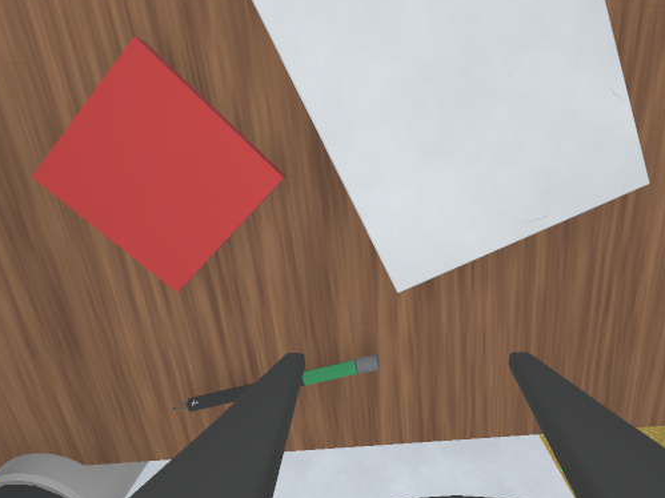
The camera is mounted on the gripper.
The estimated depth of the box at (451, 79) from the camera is 17 cm.
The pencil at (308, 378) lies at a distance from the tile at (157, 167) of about 16 cm.
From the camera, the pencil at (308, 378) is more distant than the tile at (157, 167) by 3 cm.
